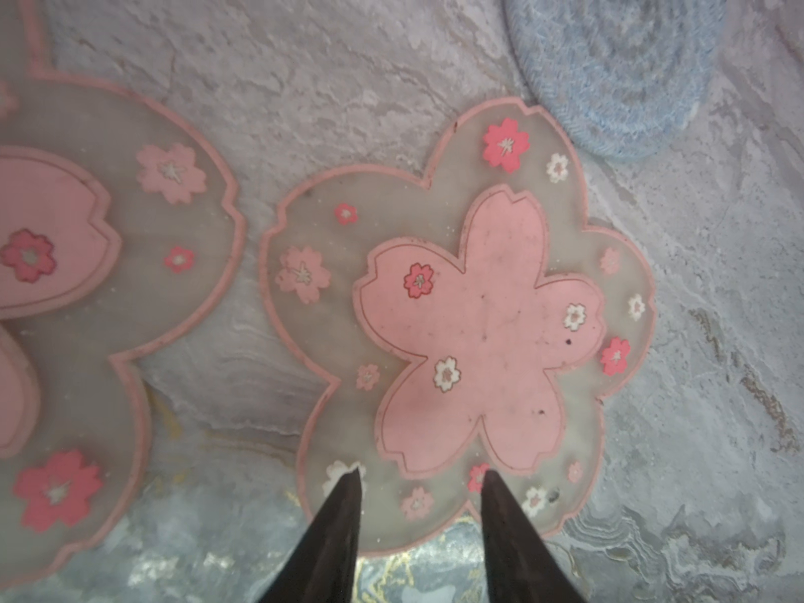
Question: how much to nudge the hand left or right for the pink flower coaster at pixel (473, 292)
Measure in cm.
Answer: 2.0 centimetres to the right

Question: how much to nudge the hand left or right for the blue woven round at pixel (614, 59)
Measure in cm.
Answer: 7.5 centimetres to the right

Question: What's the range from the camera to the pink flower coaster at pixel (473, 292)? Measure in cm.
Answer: 12.1 centimetres

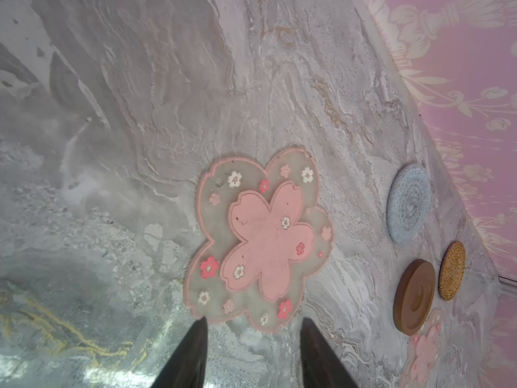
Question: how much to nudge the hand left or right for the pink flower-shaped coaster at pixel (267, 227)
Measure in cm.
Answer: 1.3 centimetres to the right

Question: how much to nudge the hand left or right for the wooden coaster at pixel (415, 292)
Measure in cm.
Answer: 25.0 centimetres to the right

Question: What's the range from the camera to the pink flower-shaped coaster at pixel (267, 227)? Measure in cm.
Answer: 19.6 centimetres

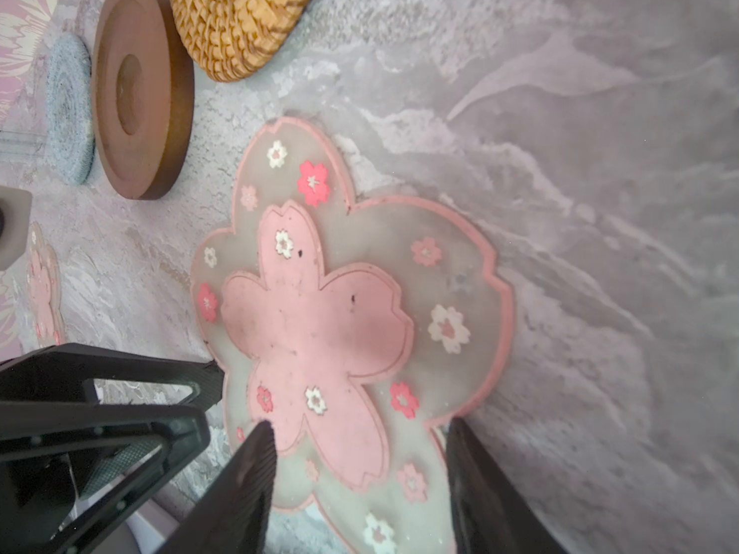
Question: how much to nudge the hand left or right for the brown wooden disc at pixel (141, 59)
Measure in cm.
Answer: 11.4 centimetres to the left

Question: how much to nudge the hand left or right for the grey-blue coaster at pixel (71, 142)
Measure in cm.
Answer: 22.2 centimetres to the left

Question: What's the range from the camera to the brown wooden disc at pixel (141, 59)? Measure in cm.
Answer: 18.0 centimetres

